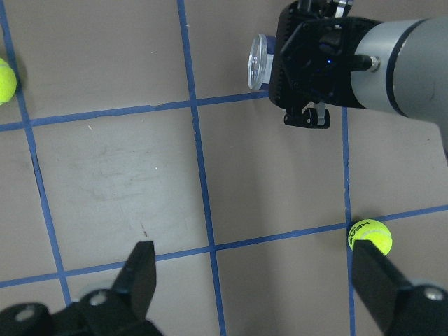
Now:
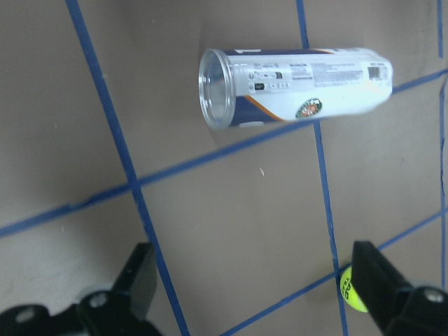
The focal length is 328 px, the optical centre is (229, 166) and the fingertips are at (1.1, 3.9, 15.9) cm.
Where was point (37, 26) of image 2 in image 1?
out of view
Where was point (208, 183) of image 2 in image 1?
[245, 116]
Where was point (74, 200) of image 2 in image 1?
[153, 103]
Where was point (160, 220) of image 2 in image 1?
[206, 134]
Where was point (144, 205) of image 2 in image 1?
[197, 119]
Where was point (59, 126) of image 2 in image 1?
[154, 53]
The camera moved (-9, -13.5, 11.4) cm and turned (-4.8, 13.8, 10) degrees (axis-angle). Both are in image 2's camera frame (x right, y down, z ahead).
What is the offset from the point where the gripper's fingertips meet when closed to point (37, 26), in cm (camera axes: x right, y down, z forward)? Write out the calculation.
Match in image 1: out of view, so can't triangulate
Depth ≈ 28.3 cm
Right of the camera ≈ -16.7 cm
Down from the camera ≈ -12.2 cm
From the fingertips = (right, down, depth) - fingertips = (-16.7, -12.2, 28.3) - (1.1, 3.9, 15.9) = (-17.8, -16.1, 12.4) cm
Is that point where the fingertips would close? no
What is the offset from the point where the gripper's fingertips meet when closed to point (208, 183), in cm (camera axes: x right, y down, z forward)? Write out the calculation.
Match in image 1: (245, 116)
Lens distortion: small
Without the rotation = (245, 116) rotated by (4.8, -13.8, -10) degrees = (153, 91)
Disparity in y = 91 - 183 = -92 px
Pixels from centre = 91 - 166 = -75 px
Depth = (focal length * move down - pixels from centre * move ahead) / disparity = (328 * (-13.5) - (-75) * 11.4) / (-92) = (-4428 - (-855)) / (-92) = -3573 / (-92) = 38.8 cm
Right of the camera = (x - centre x) * depth / focal length = (208 - 229) * 38.8 / 328 = -2.5 cm
Down from the camera = (y - centre y) * depth / focal length = (183 - 166) * 38.8 / 328 = 2.0 cm
From the fingertips = (right, down, depth) - fingertips = (-2.5, 2.0, 38.8) - (1.1, 3.9, 15.9) = (-3.6, -1.9, 22.9) cm
Is that point where the fingertips would close? no
